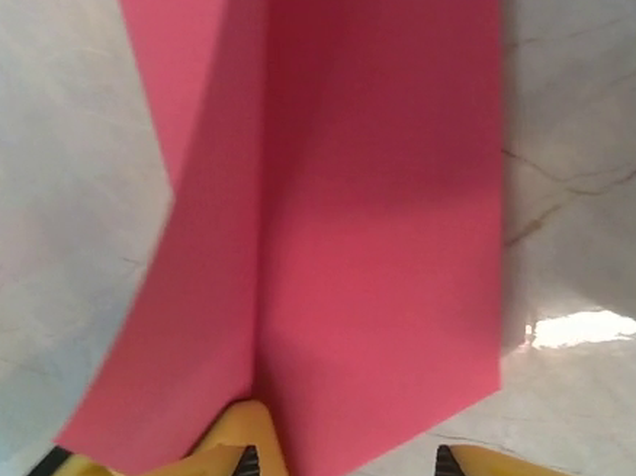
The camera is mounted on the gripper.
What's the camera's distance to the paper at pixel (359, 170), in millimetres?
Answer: 116
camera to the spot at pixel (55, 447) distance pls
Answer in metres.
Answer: 0.155
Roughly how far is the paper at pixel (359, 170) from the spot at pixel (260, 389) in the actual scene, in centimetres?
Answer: 7.8
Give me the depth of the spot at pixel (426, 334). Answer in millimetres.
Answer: 125
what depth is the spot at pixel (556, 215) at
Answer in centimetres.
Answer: 10.0
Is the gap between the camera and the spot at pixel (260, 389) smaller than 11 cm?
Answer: No
